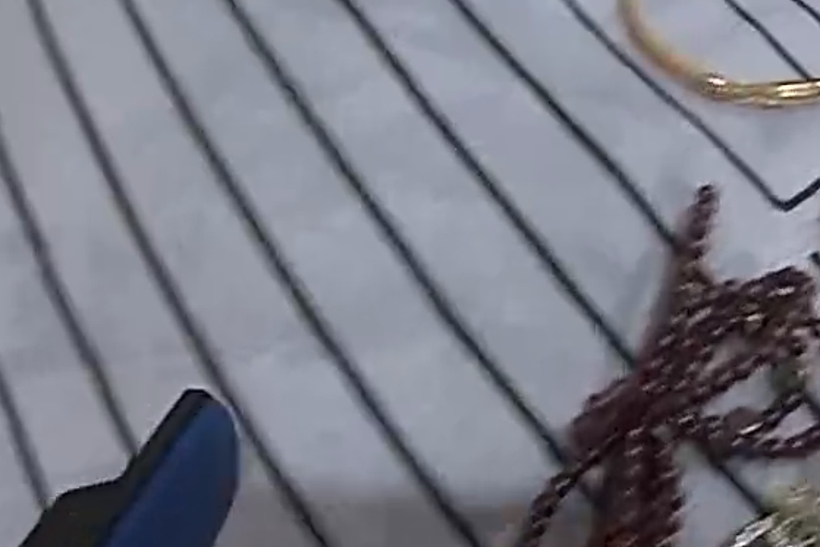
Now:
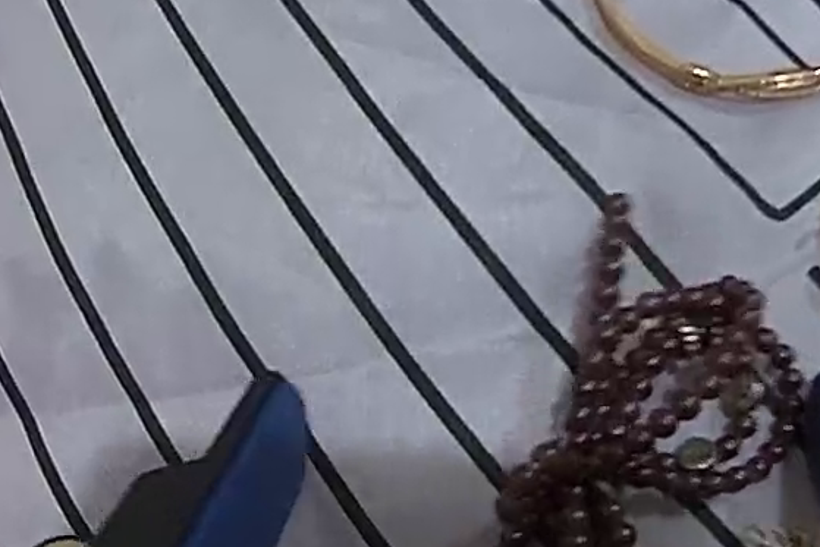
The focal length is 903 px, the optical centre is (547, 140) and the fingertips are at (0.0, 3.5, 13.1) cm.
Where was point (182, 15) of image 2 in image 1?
[250, 16]
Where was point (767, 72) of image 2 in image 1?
[776, 82]
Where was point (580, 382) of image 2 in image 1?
[631, 354]
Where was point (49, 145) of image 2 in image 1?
[123, 129]
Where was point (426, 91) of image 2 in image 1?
[474, 91]
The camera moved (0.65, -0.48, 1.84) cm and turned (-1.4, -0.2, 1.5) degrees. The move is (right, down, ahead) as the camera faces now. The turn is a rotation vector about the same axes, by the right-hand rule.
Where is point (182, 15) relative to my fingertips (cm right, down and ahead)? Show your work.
In image 1: (250, 16)
Lens distortion: too large to triangulate
Estimated depth ≈ 15.3 cm
Right of the camera ≈ -6.6 cm
Down from the camera ≈ -2.3 cm
Offset = (right, down, depth) - fingertips = (-6.6, -2.3, 15.3) - (0.0, 3.5, 13.1) = (-6.6, -5.8, 2.2) cm
Between the fingers? no
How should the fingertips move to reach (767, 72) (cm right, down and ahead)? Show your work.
In image 1: (776, 82)
Lens distortion: small
Corrected for the turn = (776, 82) rotated by (1.4, 0.2, -1.5) degrees = (778, 54)
Parallax in y = 54 - 72 = -18 px
Pixels from centre = 54 - 140 = -86 px
Depth = (focal length * move down - pixels from centre * move ahead) / parallax = (903 * (-0.48) - (-86) * 1.84) / (-18) = (-433.44 - (-158.24)) / (-18) = -275.2 / (-18) = 15.3 cm
Right of the camera = (x - centre x) * depth / focal length = (767 - 547) * 15.3 / 903 = 3.7 cm
Down from the camera = (y - centre y) * depth / focal length = (72 - 140) * 15.3 / 903 = -1.2 cm
Offset = (right, down, depth) - fingertips = (3.7, -1.2, 15.3) - (0.0, 3.5, 13.1) = (3.7, -4.7, 2.2) cm
Between the fingers? no
